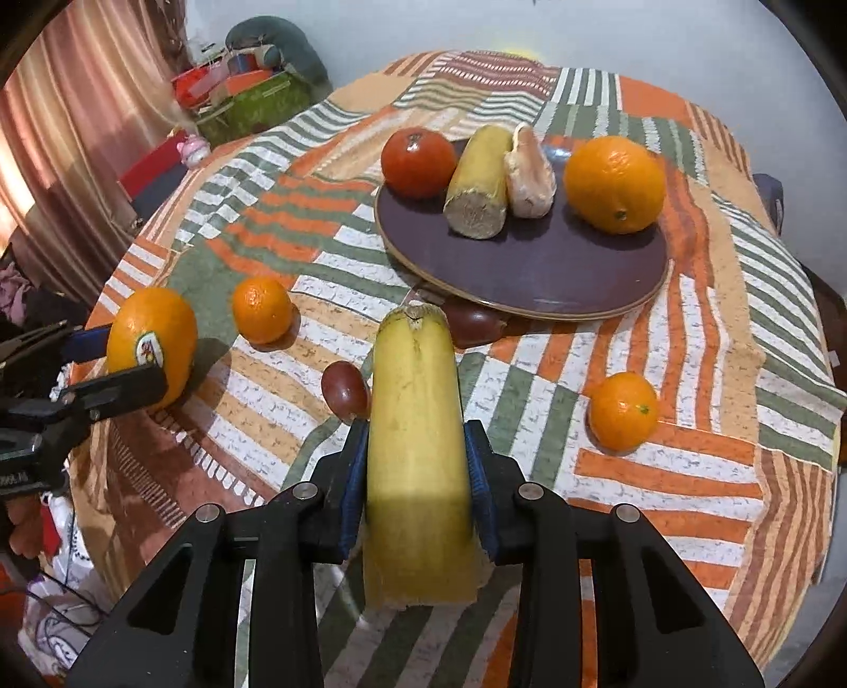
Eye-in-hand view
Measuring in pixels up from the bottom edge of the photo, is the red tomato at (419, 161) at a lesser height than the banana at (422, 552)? No
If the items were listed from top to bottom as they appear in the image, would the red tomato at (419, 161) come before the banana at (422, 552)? Yes
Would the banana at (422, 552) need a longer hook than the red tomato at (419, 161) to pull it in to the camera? No
